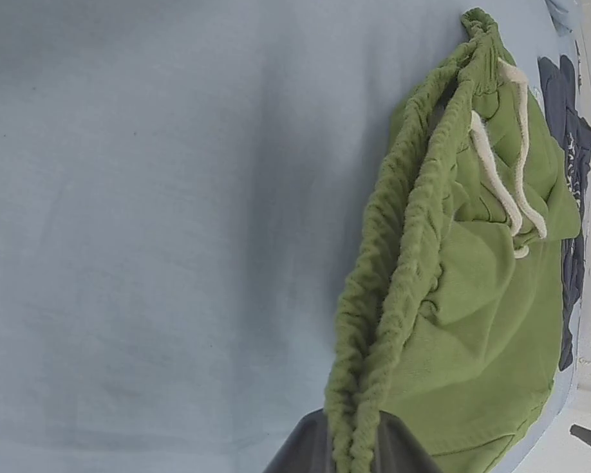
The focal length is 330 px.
- the point at <173, 0> z distance from camera: 10.4 centimetres
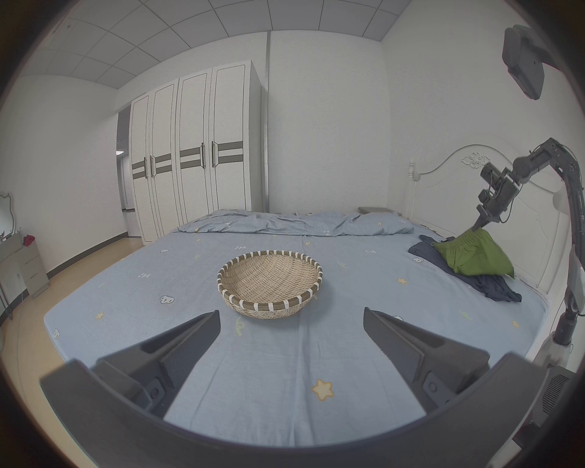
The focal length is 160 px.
- the point at <342, 203> z distance from camera: 190.3 centimetres
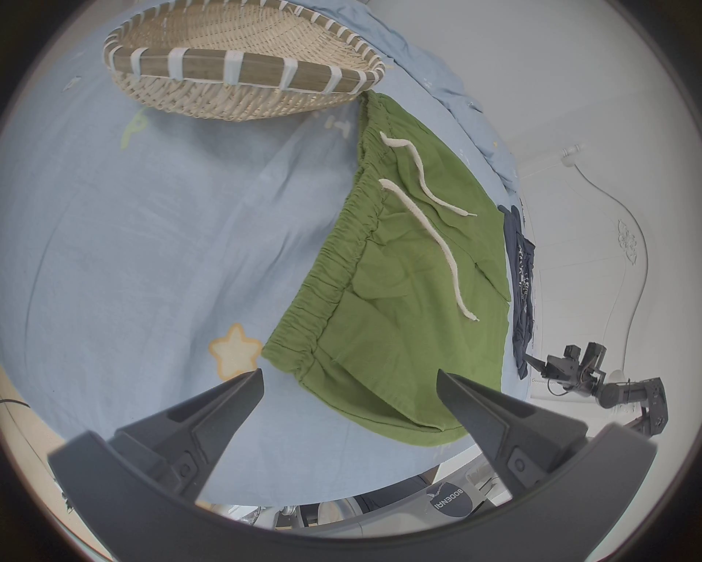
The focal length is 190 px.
- the point at <395, 203> z distance from camera: 16.1 centimetres
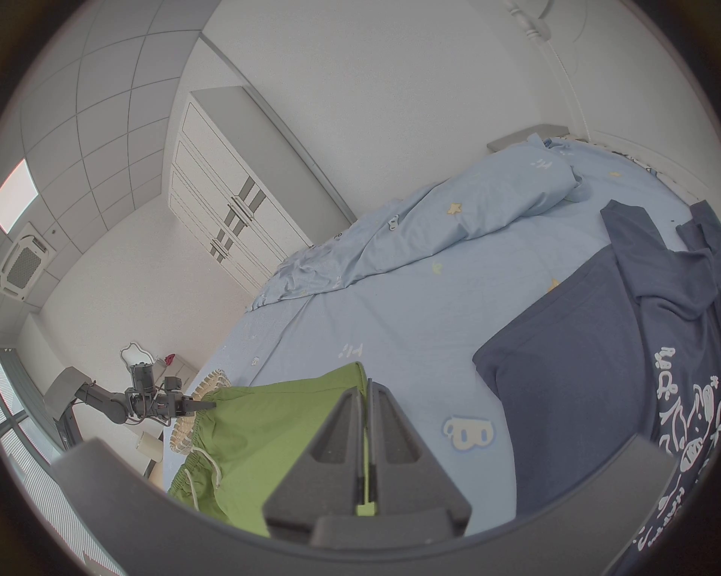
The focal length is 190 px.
- the point at <331, 119> z distance from camera: 110.1 centimetres
